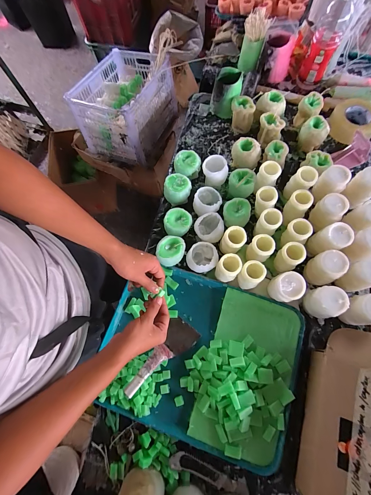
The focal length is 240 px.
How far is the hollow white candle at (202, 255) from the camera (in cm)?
60.3
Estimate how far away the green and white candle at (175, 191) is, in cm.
66.9
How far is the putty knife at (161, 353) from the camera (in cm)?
55.4
